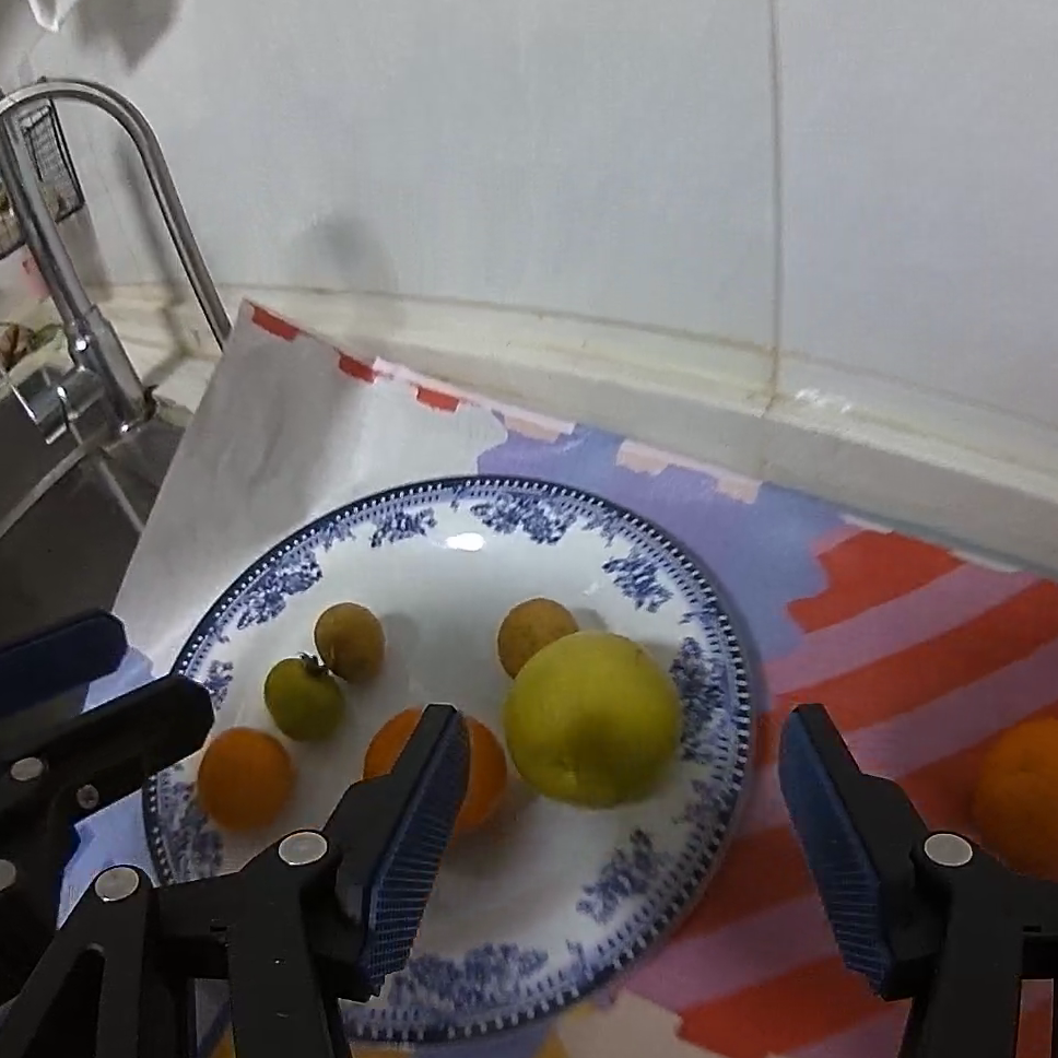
Edge to edge, the large yellow-green fruit at pixel (594, 718) spans 4.8 centimeters.
From where the picture was taken, the small green fruit at pixel (303, 697) is about 20.3 centimeters away.
Comparing the blue-patterned white plate at pixel (703, 614) with the large yellow-green fruit at pixel (594, 718), the object at greater depth is the blue-patterned white plate.
